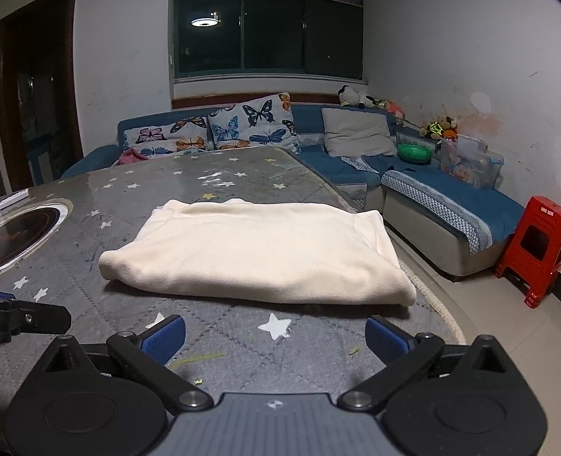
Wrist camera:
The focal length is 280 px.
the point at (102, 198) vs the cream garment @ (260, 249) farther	The point at (102, 198)
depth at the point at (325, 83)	256 cm
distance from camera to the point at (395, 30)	203 cm
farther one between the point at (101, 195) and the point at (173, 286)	The point at (101, 195)
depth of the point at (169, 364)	16 cm
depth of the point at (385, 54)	231 cm
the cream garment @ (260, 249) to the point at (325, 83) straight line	280 cm
